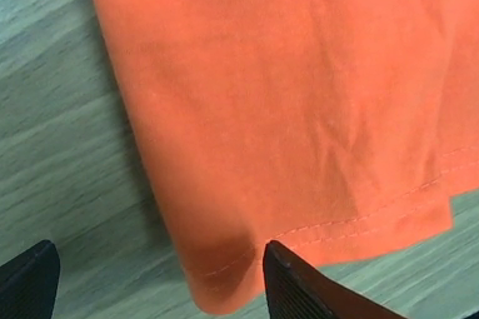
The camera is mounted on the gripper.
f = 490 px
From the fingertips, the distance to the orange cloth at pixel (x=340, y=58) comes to 8.0 centimeters.
